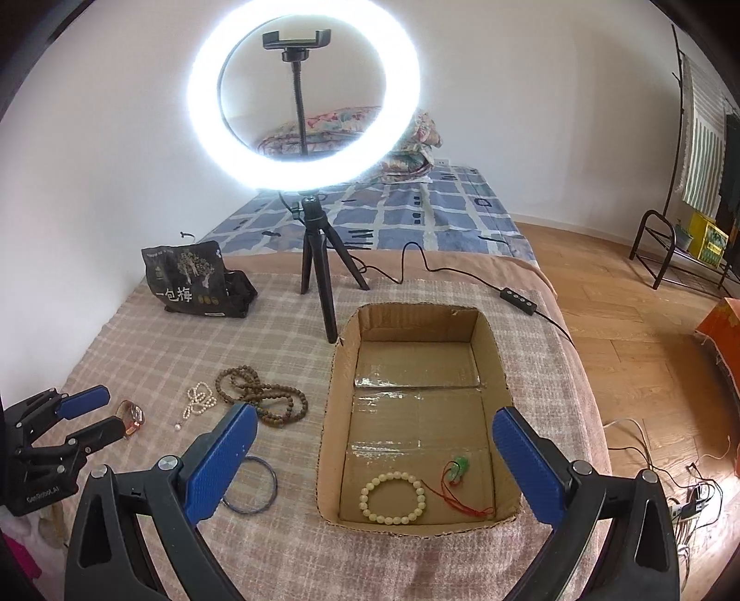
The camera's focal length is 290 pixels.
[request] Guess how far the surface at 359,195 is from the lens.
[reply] 94.6 centimeters
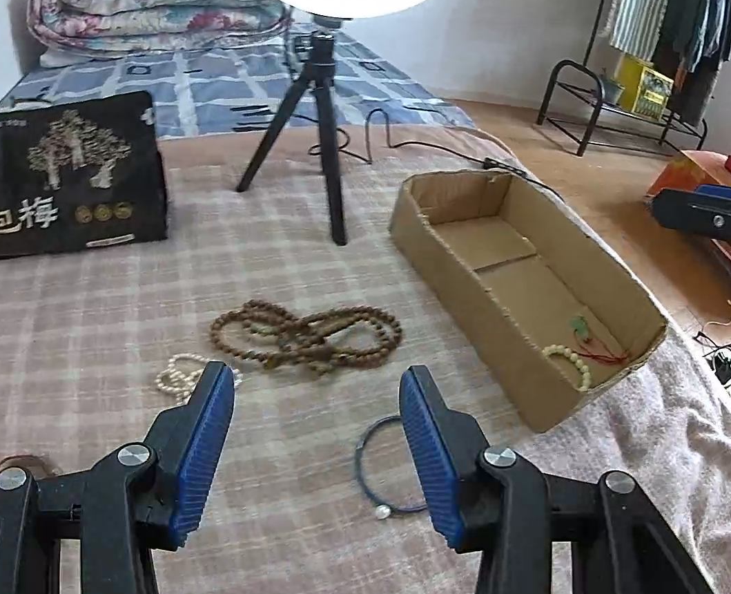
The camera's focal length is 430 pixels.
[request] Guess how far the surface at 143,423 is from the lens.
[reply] 24.6 centimeters
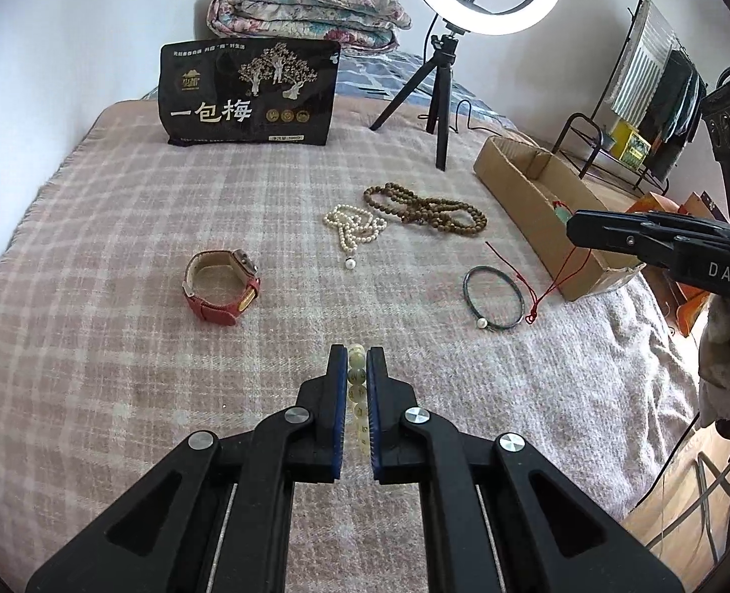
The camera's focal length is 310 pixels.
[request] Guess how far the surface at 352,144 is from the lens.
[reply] 39.6 centimeters
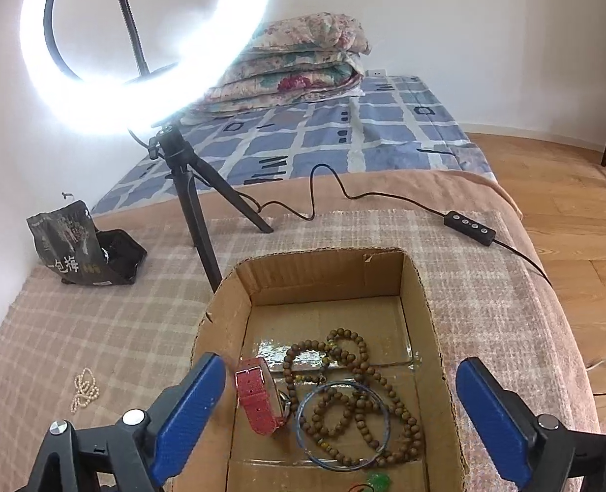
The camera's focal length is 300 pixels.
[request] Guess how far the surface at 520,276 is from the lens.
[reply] 26.9 centimeters
